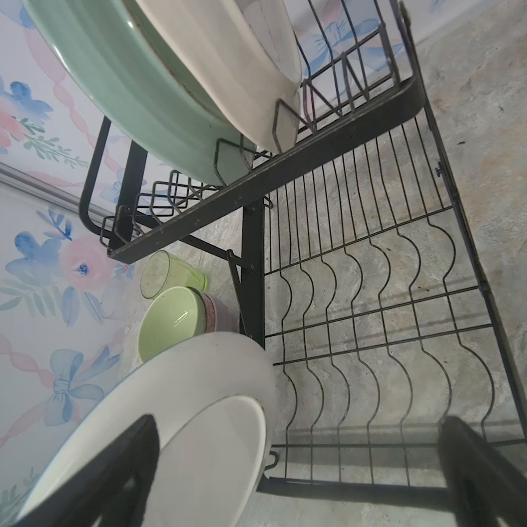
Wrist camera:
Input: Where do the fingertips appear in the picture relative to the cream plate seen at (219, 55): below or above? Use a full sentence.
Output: In the picture, the fingertips are below the cream plate seen at (219, 55).
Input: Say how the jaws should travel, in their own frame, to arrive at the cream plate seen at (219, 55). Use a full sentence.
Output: Shift 33 millimeters to the left, 106 millimeters up and 95 millimeters forward.
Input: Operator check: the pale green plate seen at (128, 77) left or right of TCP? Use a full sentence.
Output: To bring the tool in line with the pale green plate seen at (128, 77), nudge it left.
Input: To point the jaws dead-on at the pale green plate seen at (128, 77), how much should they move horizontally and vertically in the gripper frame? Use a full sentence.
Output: It's 81 millimeters to the left and 99 millimeters up in the gripper's frame.
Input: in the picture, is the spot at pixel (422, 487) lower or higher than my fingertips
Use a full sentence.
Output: The spot at pixel (422, 487) is lower in the picture.
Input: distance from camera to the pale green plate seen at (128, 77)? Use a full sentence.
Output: In camera coordinates, the pale green plate seen at (128, 77) has a depth of 145 millimeters.
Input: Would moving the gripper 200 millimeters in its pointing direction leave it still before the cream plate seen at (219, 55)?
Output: Nope.
